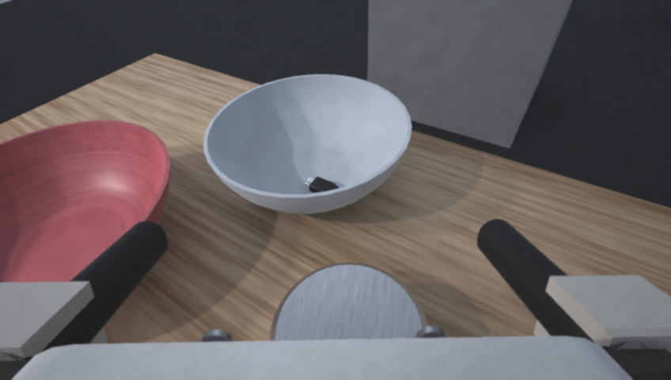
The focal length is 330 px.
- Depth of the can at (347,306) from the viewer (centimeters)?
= 18.3
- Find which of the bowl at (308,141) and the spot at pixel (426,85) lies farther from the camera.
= spot at pixel (426,85)
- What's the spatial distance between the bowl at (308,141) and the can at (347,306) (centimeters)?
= 19.6
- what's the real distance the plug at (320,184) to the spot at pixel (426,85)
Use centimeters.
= 113.7
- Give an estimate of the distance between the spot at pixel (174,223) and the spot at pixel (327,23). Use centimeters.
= 232.6
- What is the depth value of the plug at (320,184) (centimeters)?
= 28.1
